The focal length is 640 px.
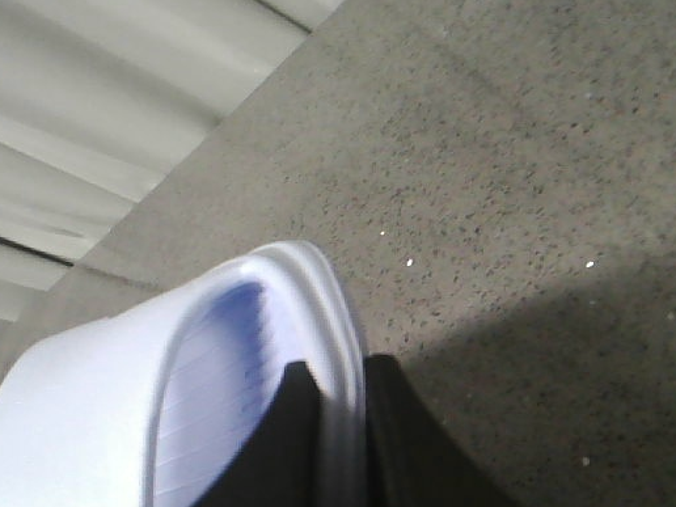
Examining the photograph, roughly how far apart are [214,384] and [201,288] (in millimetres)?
28

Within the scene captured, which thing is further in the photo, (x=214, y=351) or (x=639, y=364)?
(x=639, y=364)

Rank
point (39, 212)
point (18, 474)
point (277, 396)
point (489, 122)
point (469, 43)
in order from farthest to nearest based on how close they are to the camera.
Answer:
1. point (39, 212)
2. point (469, 43)
3. point (489, 122)
4. point (18, 474)
5. point (277, 396)

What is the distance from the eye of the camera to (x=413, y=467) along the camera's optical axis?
0.079 m

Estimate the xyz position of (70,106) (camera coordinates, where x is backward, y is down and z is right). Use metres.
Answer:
(-0.699, -0.160, -0.291)

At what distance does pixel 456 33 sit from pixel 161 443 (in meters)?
0.349

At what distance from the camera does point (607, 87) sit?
1.028ft

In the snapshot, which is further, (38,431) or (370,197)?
(370,197)

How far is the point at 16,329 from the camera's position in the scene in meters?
1.146

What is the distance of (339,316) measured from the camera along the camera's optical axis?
0.119 meters

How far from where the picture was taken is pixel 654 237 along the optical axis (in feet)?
0.874

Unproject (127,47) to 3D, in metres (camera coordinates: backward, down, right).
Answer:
(-0.668, -0.215, -0.219)

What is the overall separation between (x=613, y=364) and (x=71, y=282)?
2.903 feet

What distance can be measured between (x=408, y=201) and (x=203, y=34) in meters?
0.334

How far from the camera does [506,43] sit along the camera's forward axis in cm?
38.3

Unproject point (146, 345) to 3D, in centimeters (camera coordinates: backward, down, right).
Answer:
(-15.3, 2.2, -4.5)

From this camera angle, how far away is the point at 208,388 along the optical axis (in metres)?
0.170

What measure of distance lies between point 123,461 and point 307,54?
52.2 centimetres

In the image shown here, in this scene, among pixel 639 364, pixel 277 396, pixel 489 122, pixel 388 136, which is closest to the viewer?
pixel 277 396

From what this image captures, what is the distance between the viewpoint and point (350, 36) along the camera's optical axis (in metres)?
0.548

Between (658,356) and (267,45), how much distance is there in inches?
19.42

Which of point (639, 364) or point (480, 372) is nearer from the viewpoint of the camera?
point (639, 364)

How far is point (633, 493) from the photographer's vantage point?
239 millimetres
